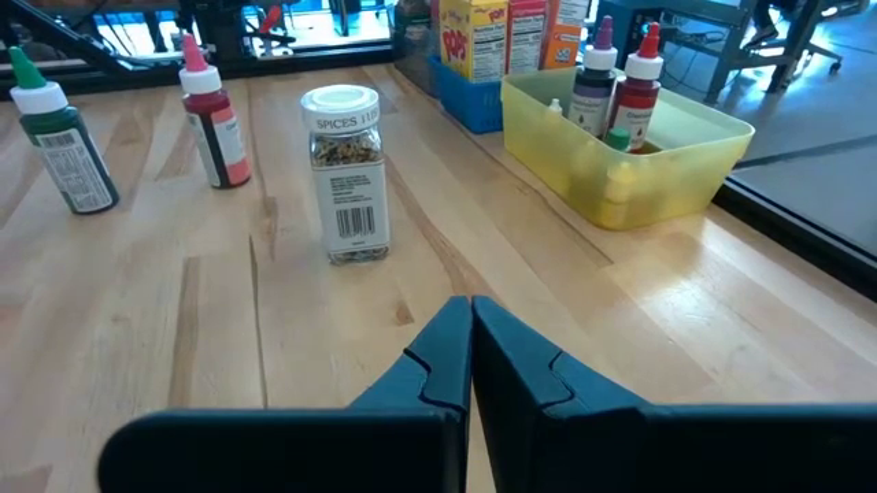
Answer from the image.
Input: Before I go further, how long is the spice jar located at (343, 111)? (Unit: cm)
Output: about 11.1 cm
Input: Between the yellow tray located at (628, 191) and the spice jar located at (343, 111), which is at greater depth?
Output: the yellow tray
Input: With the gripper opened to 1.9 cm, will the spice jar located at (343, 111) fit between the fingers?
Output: no
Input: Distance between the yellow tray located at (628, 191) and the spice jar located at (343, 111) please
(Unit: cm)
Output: about 19.9 cm
